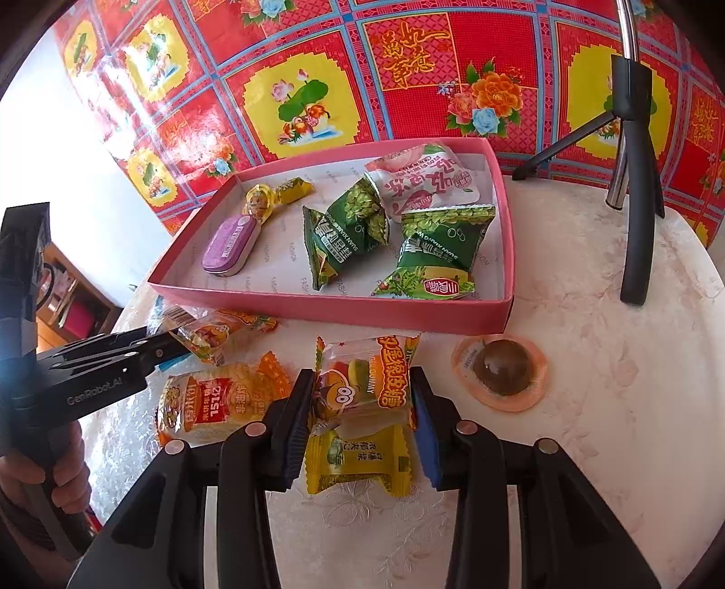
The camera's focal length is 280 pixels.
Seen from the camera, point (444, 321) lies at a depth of 12.3 centimetres.
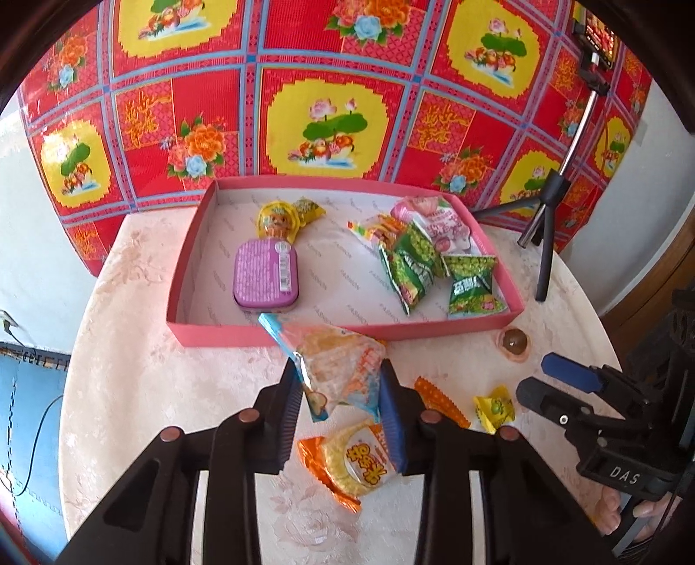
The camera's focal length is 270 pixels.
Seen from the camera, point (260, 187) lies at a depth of 25.1 centimetres.
